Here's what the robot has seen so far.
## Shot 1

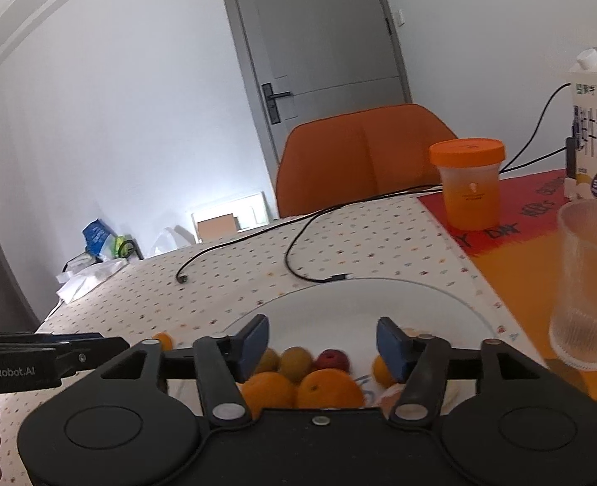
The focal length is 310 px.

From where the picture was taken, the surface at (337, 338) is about 235 millimeters away.
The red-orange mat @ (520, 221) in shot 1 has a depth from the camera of 337 millimeters.
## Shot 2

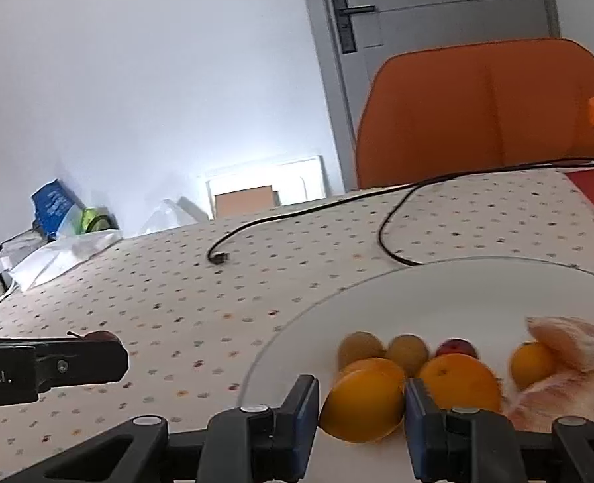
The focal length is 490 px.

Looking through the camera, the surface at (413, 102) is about 754 millimeters away.
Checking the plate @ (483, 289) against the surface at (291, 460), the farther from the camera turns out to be the plate @ (483, 289).
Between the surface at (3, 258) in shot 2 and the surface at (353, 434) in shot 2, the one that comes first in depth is the surface at (353, 434) in shot 2.
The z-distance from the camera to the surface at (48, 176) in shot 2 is 2040 millimeters.
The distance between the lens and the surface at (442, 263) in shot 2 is 300 millimeters.
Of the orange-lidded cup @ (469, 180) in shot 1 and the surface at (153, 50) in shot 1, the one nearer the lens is the orange-lidded cup @ (469, 180) in shot 1.
